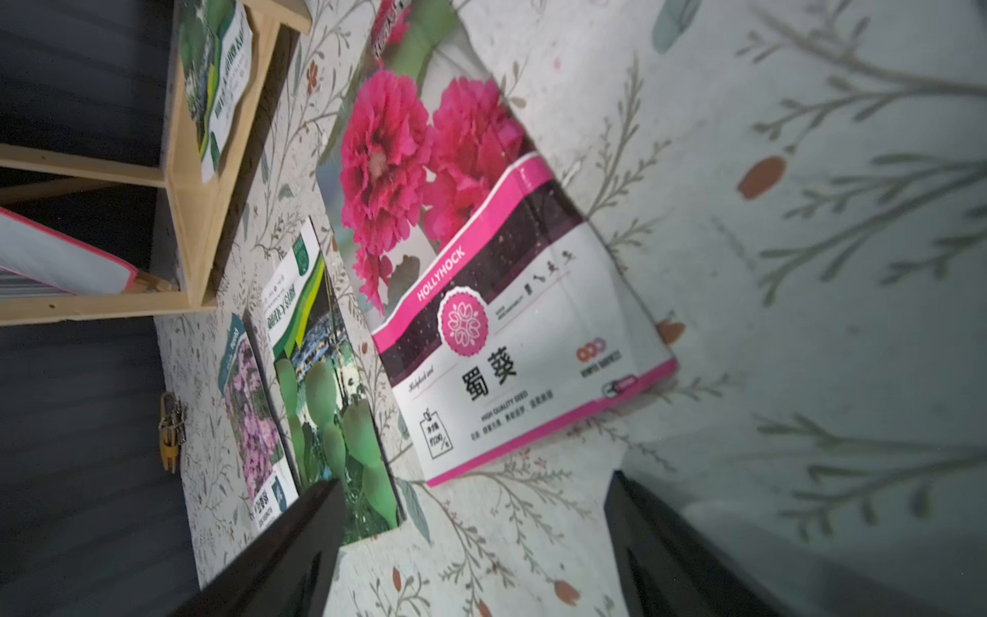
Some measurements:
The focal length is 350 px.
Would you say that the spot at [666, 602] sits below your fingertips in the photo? Yes
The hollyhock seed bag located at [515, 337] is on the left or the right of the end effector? Right
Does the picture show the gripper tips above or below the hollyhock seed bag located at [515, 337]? Below
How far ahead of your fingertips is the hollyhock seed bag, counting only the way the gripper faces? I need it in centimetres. Approx. 3.8 cm
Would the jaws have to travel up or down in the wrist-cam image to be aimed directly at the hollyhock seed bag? Up
